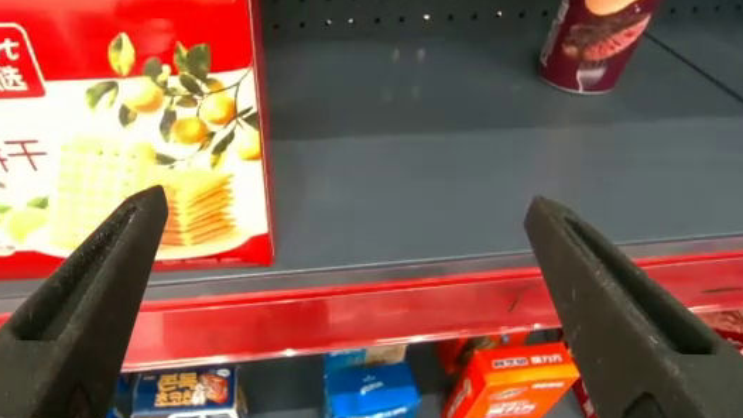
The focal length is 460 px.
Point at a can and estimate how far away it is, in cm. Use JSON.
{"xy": [599, 30], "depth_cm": 35.2}
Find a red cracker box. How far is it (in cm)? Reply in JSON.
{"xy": [55, 115], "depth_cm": 17.3}
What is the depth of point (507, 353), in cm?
48.4
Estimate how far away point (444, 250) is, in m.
0.269
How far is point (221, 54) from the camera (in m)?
0.163
